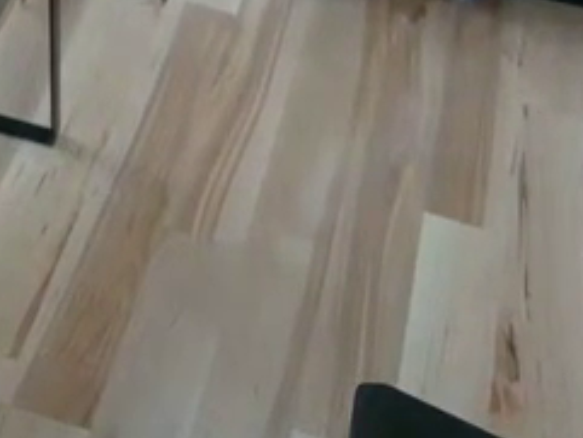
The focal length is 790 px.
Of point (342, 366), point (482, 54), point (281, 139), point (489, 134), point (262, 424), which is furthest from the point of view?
point (482, 54)

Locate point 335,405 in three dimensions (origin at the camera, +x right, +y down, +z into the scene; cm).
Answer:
(2.0, 8.8, 37.7)

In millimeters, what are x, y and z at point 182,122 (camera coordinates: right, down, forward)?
(-63, -56, 455)

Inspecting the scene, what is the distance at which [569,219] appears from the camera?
0.474 metres

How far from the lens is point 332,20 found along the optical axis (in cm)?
52.8

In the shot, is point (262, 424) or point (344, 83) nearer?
point (262, 424)

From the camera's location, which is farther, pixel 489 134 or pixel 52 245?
pixel 489 134

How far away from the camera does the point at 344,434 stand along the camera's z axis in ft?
1.215

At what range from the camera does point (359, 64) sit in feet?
1.675

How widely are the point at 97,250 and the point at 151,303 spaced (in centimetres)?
4.1

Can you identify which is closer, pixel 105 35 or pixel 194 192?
pixel 194 192

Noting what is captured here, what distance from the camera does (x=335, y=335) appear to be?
0.398m

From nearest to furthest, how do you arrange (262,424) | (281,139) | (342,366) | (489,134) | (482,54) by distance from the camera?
1. (262,424)
2. (342,366)
3. (281,139)
4. (489,134)
5. (482,54)

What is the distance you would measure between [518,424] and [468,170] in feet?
0.494

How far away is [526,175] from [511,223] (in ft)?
0.122

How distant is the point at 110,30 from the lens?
484 mm

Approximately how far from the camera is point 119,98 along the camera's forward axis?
0.455 meters

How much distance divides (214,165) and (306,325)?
10.6cm

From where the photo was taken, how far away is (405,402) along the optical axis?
0.337 feet

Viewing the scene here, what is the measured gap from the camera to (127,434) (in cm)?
34.5

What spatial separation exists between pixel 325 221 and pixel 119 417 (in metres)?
0.157

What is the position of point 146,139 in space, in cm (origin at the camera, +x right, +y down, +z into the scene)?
(-8.2, -4.5, 44.3)

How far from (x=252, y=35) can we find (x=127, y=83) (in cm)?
9.0
